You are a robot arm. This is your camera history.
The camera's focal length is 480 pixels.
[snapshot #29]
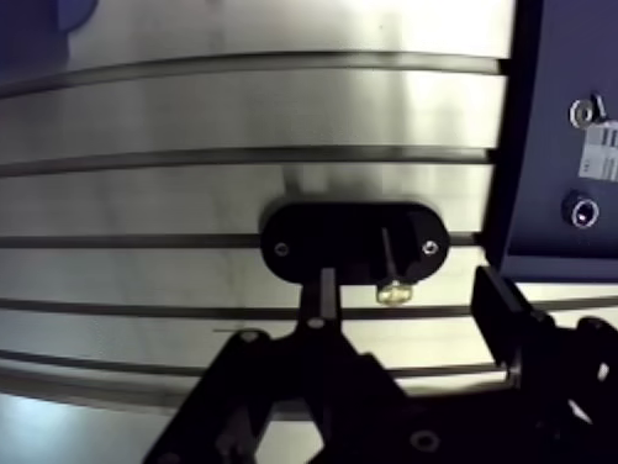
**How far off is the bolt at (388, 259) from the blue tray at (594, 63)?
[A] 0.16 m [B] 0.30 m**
[A]

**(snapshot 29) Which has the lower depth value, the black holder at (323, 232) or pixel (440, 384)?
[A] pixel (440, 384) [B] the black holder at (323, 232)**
[B]

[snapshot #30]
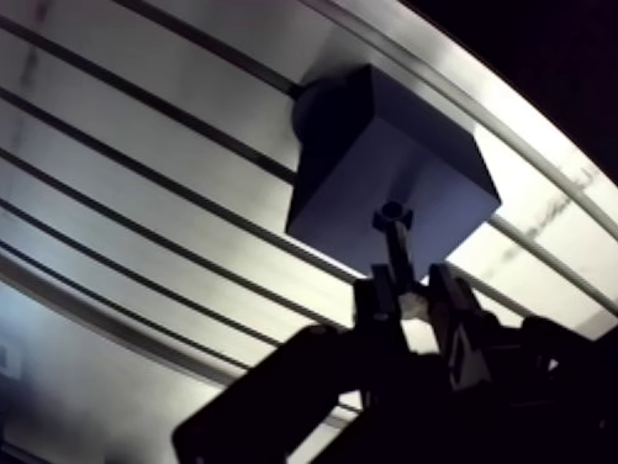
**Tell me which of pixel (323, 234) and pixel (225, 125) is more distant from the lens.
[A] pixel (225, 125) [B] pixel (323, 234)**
[A]

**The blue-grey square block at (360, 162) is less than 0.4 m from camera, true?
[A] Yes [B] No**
[A]

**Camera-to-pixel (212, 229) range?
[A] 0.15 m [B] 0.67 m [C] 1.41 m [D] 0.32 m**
[D]

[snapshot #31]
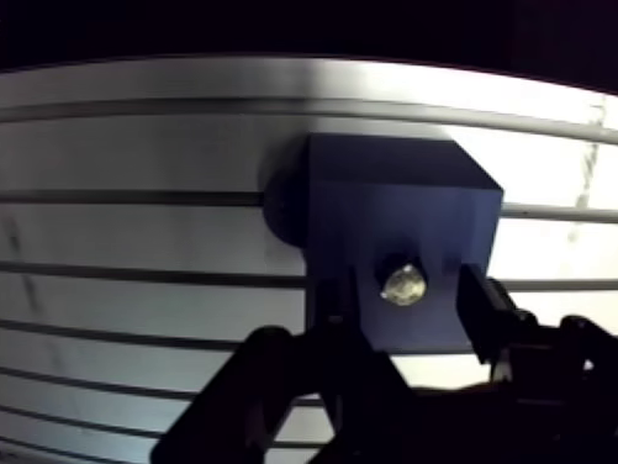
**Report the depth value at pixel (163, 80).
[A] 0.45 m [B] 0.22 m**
[B]

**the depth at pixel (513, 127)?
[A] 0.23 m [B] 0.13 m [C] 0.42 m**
[A]

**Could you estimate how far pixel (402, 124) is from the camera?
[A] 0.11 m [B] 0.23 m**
[B]

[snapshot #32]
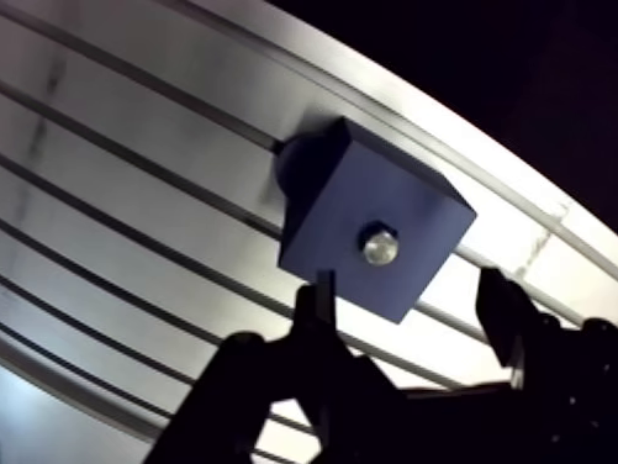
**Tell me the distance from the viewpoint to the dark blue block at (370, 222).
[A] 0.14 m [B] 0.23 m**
[B]

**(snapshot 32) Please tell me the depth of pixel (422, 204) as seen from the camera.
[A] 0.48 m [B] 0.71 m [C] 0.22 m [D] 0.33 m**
[C]

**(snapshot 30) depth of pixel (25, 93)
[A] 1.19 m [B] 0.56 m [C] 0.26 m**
[C]

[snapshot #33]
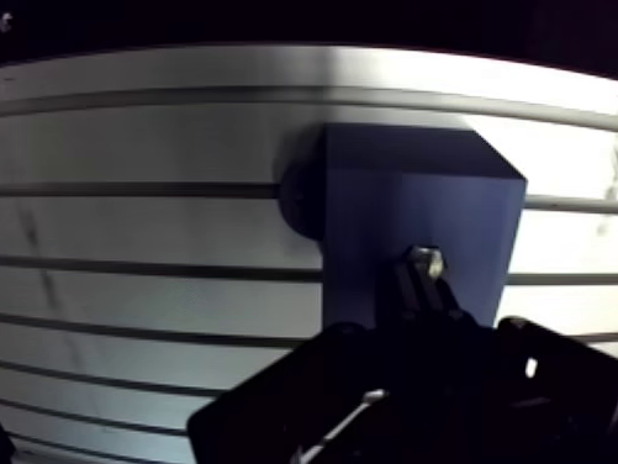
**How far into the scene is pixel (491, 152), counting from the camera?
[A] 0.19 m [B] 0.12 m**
[A]

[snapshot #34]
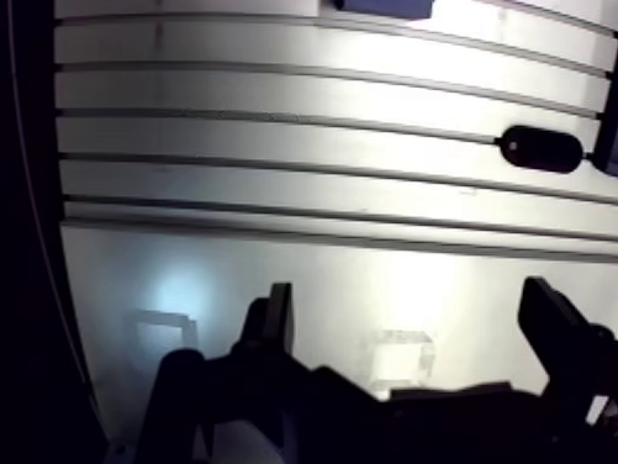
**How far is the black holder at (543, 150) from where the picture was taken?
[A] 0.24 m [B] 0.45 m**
[B]

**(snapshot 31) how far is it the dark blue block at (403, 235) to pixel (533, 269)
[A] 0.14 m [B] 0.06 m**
[A]

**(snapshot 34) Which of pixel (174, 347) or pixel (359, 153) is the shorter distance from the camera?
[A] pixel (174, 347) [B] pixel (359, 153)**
[B]

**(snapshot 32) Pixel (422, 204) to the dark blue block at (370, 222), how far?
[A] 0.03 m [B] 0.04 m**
[A]

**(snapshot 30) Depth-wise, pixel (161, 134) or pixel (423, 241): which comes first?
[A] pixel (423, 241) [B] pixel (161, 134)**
[A]

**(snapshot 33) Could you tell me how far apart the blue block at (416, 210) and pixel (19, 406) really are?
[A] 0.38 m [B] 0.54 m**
[A]

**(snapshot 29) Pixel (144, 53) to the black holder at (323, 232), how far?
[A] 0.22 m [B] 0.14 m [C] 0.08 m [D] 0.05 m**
[B]

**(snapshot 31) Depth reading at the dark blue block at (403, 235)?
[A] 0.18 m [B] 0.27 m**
[A]

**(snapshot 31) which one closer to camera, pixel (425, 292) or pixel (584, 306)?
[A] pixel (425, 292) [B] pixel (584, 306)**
[A]

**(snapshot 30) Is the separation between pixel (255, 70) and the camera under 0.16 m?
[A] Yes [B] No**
[B]

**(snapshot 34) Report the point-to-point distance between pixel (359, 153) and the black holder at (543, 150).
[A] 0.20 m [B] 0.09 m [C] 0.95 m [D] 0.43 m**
[A]

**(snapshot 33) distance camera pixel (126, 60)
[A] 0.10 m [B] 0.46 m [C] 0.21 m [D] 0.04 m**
[C]

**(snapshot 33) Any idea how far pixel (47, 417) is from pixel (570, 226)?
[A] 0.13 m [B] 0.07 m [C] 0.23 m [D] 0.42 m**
[D]

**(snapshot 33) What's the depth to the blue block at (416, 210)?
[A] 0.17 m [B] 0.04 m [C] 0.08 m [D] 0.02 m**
[A]

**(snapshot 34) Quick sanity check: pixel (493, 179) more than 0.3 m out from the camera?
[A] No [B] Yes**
[B]

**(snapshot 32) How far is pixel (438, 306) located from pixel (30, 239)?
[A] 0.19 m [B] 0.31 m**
[B]

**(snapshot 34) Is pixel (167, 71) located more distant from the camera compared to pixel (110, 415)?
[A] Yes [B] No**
[B]

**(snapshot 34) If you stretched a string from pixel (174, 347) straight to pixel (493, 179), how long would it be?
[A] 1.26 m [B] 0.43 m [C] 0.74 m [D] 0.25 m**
[B]

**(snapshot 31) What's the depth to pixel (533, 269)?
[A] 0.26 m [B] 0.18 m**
[A]

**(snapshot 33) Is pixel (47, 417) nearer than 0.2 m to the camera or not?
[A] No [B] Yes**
[A]

